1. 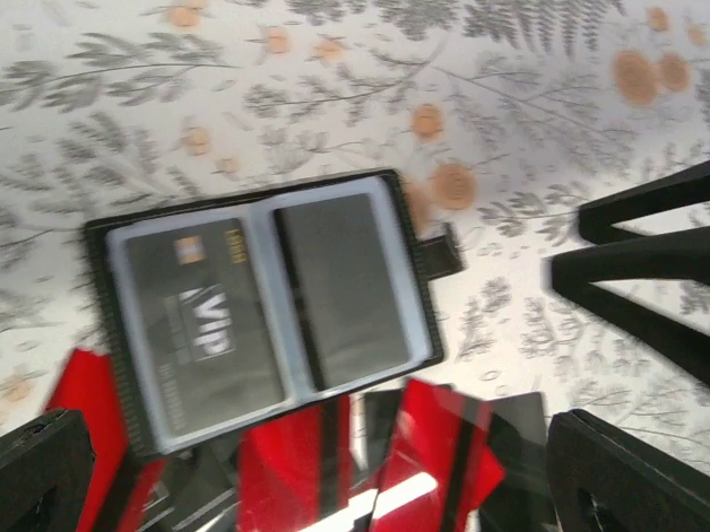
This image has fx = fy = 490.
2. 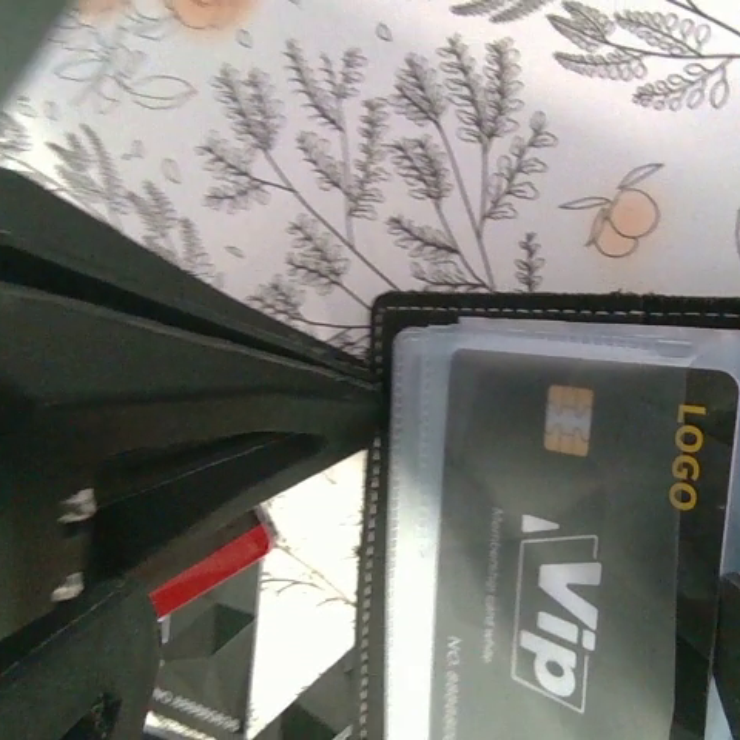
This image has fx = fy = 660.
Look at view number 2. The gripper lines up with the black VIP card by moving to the right.
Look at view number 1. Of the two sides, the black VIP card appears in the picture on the left.
